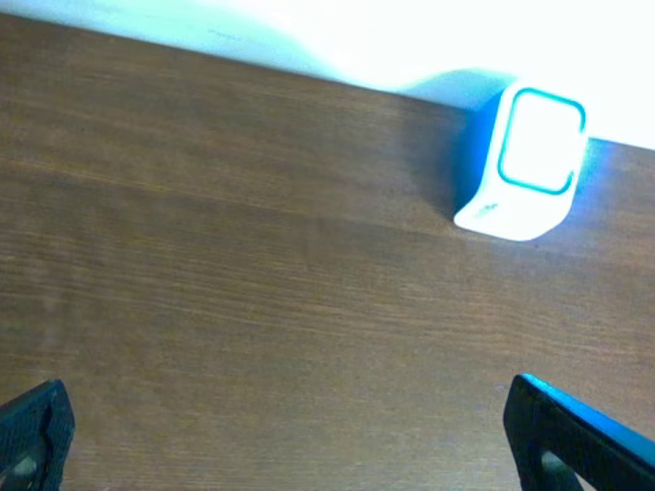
How far does point (249, 378) lie from the point of view of this shot in cm? A rough figure will do. Spell it out.
Answer: Thirty-six centimetres
How far does point (154, 67) lie from the point of view of this shot in cm? A rough figure will do. Spell it out.
Answer: Forty-one centimetres
How far does point (277, 360) lie from the point of view of this shot in cm? A rough figure will do. Spell it out.
Answer: Thirty-seven centimetres
How far does point (55, 53) lie from the point of view of this shot in cm? A rough figure will do. Spell it out.
Answer: Thirty-nine centimetres
